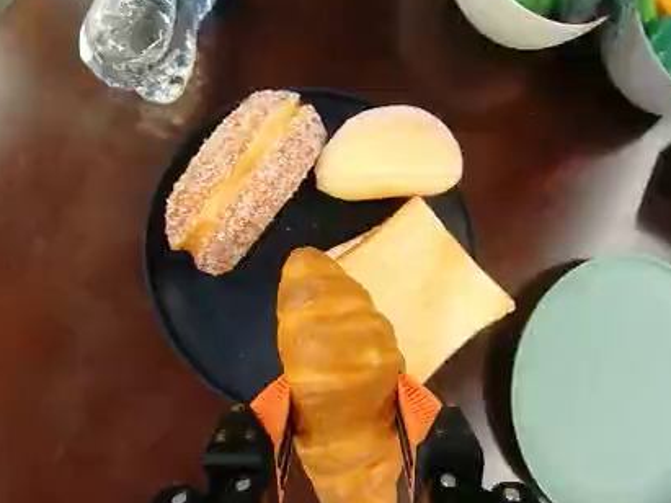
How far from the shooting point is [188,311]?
0.913 feet

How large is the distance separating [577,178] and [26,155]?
45.4 cm

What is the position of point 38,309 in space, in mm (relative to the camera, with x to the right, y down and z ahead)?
(-203, 40, 266)

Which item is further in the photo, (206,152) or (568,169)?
(568,169)

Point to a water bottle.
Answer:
[160,4]

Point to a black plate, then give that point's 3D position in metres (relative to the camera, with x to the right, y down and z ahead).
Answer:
(195, 317), at (-0.101, 0.048, 0.278)

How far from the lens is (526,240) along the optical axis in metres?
0.358

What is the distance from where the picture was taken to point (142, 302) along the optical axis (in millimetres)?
280

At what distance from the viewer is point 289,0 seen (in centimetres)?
34.7

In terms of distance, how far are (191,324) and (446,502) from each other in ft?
0.722

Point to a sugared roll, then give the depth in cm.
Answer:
[245,182], 25.1 cm

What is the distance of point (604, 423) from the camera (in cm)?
33.4

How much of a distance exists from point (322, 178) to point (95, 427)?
236 millimetres

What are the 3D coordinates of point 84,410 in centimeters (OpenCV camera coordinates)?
(-17.5, 11.0, 25.9)

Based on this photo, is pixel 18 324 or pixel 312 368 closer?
pixel 312 368

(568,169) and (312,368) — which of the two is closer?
(312,368)

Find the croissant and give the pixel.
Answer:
[340,378]

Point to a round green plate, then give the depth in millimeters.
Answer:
(621, 391), 343 millimeters

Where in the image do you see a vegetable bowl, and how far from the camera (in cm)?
(647,74), 35.4 cm

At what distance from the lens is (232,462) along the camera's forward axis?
0.113 metres

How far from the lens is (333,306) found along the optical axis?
0.571 ft

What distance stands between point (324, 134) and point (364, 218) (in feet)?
0.233

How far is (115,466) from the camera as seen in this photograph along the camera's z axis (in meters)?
0.256
